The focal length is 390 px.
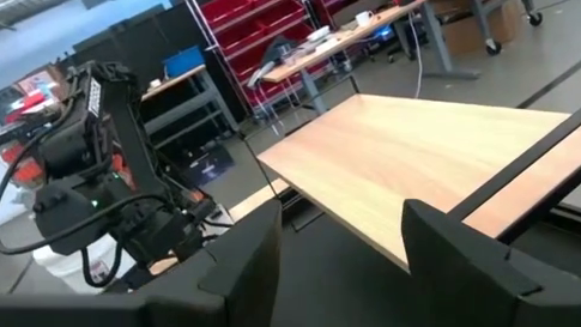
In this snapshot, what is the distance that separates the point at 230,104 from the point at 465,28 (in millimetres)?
2478

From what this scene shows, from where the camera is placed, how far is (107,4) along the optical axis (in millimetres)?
4407

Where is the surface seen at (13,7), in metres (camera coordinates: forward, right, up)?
(3.948, -2.812, 1.585)

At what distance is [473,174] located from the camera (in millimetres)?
304

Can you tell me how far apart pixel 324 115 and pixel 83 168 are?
34.3 centimetres

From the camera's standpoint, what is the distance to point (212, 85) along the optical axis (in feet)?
13.15

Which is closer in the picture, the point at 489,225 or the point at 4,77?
the point at 489,225

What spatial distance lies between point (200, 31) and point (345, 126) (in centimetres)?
403.8

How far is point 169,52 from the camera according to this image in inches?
162.29

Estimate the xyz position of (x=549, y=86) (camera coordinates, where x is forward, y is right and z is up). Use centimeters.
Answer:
(234.1, 162.0, 47.9)

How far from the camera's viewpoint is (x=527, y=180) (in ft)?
0.88

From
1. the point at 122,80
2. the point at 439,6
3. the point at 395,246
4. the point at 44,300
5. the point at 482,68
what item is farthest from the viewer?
the point at 439,6

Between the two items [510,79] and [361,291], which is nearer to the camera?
[361,291]

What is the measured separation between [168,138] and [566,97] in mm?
3293

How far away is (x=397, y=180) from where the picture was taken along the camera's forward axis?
0.35 meters

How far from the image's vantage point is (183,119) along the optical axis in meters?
3.99

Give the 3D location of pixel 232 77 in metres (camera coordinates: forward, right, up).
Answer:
(4.180, -0.617, 0.932)

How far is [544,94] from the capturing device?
90.22 inches

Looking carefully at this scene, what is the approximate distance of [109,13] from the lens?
442.9cm

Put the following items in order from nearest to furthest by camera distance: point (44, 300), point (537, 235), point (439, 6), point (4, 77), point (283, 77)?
point (44, 300), point (537, 235), point (283, 77), point (439, 6), point (4, 77)

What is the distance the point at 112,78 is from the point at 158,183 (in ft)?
0.64

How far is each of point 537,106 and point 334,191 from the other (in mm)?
2347
